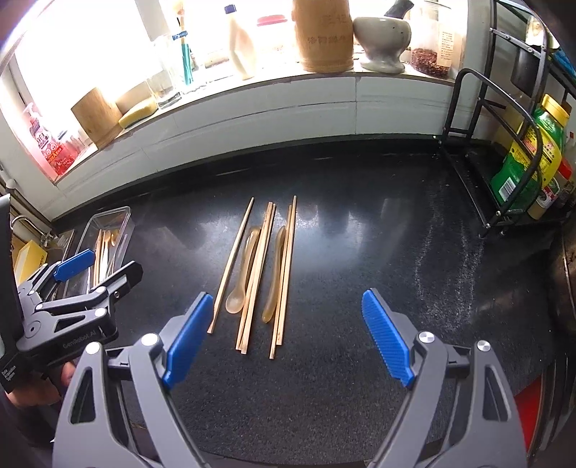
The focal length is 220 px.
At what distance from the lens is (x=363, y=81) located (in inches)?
11.43

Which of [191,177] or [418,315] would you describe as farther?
[191,177]

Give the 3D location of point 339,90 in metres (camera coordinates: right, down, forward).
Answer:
(0.085, -0.249, 0.310)

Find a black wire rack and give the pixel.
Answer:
(504, 151)

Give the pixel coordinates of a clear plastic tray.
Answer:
(124, 216)

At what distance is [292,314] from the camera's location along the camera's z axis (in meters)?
0.281

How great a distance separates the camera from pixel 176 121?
343 mm

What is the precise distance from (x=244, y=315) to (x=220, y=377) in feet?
0.322

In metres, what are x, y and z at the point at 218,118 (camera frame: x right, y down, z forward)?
(-0.130, -0.218, 0.351)

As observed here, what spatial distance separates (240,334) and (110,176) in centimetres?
52.5

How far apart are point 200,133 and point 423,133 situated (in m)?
0.455

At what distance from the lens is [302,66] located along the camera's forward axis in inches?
11.54

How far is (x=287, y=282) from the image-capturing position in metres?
0.300

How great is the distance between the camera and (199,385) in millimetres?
242

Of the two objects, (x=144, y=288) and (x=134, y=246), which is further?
(x=134, y=246)

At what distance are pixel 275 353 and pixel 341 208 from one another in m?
0.241

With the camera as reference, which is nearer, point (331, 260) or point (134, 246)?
point (331, 260)

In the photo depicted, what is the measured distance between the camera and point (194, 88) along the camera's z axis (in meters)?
0.321

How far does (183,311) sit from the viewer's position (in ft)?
1.000
